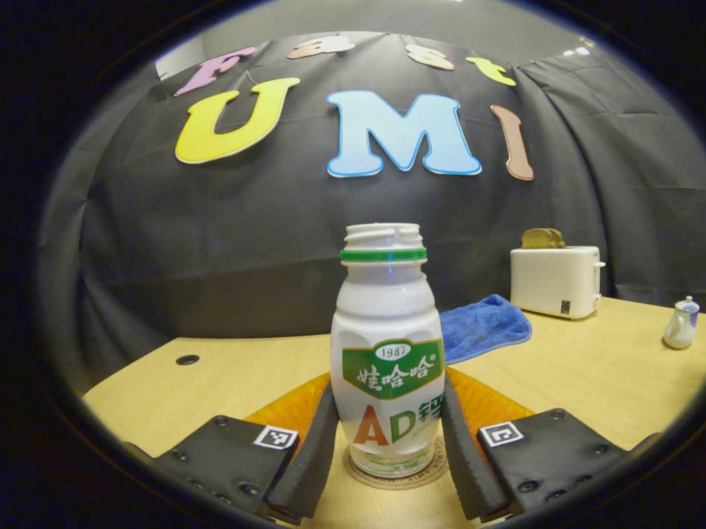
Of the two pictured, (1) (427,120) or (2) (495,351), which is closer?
(2) (495,351)

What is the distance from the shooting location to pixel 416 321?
0.09m

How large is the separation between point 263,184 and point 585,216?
1.06 meters

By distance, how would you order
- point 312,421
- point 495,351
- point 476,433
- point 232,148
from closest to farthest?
point 476,433 → point 312,421 → point 495,351 → point 232,148

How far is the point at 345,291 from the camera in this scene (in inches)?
4.11

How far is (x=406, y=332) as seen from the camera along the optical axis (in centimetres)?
8.9

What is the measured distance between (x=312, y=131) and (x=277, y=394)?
59.3 centimetres

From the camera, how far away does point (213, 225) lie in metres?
0.47

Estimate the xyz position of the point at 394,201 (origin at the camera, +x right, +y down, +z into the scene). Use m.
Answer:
(0.086, -0.154, 0.488)

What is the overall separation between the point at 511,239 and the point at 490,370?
17.26 inches

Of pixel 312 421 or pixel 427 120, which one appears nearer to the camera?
pixel 312 421

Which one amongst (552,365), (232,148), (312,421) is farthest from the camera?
(232,148)

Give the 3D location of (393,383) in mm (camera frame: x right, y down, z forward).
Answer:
(15, 57, 87)

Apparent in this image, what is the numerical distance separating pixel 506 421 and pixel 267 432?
9.7cm

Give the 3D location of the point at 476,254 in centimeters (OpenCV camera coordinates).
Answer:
(29.7, -2.9, 52.2)

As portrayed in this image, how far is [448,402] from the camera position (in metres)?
0.09

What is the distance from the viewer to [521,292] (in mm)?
481

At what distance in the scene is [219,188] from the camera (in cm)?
46.3

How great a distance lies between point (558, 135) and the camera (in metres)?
0.53

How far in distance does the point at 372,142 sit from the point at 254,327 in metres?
0.56

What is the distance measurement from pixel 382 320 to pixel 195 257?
0.55 m

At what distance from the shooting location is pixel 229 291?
49.3cm
